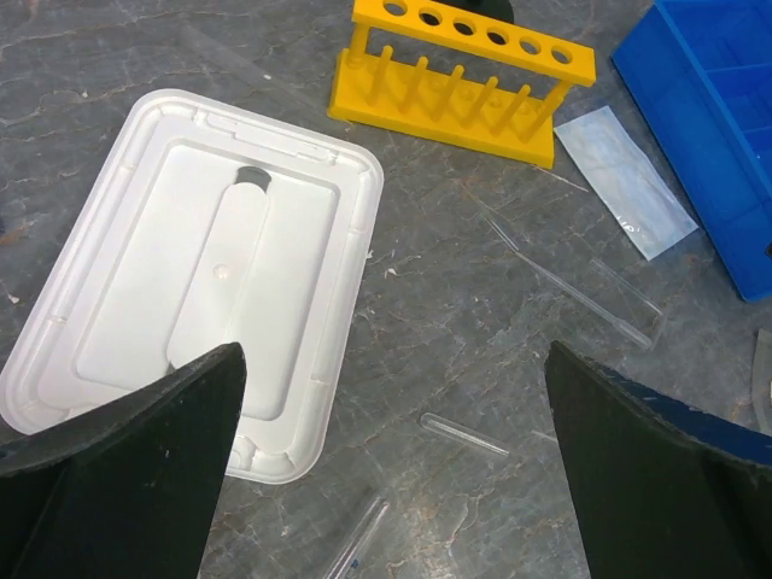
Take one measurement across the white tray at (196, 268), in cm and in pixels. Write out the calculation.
True span ≈ 22.2 cm
Edge pixels: (61, 252), (350, 319)
Span in pixels = √((350 - 61)² + (319 - 252)²) = 297 px
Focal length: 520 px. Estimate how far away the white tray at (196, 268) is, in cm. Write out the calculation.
Depth = focal length · true span / span in pixels = 520 · 22.2 / 297 = 38.9 cm
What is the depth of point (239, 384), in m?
0.144
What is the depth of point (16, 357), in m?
0.355
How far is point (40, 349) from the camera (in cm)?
36.2
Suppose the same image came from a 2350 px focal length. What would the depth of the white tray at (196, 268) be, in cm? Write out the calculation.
Depth = focal length · true span / span in pixels = 2350 · 22.2 / 297 = 175.7 cm
